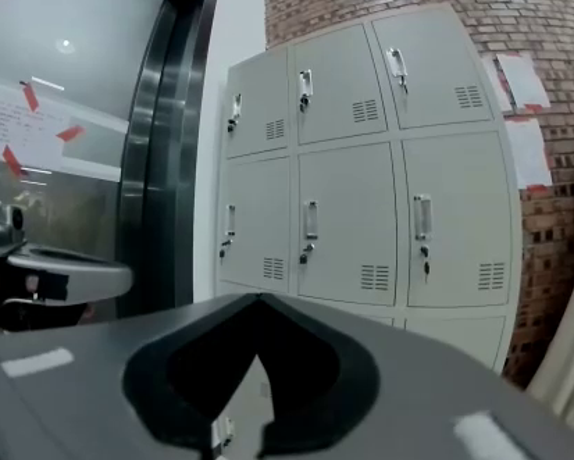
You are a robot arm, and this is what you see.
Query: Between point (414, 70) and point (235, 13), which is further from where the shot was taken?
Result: Point (235, 13).
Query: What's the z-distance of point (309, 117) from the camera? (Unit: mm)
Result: 578 mm.
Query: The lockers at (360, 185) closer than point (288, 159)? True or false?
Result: True.
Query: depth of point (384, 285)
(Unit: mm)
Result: 512 mm.
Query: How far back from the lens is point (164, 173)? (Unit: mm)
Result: 608 mm.
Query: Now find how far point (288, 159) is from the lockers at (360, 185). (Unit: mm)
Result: 230 mm.
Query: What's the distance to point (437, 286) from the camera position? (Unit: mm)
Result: 457 mm.
